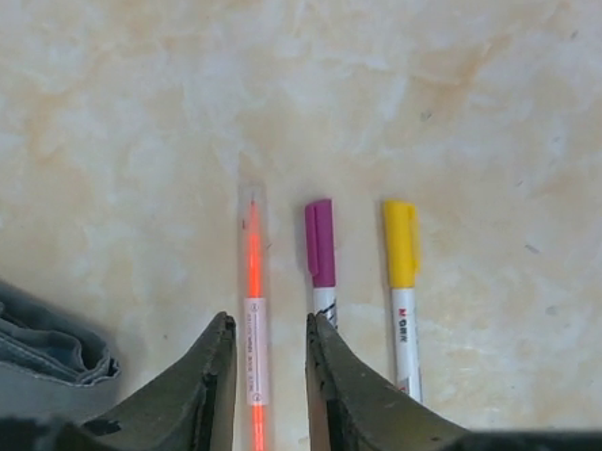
From the camera's view, relative to the orange pen @ [252, 195], the yellow-capped pen @ [400, 213] is on the right.
The magenta cap @ [319, 211] reaches the yellow-capped pen @ [400, 213] after moving, by the camera's directions, 4 cm right, 0 cm down and 0 cm forward.
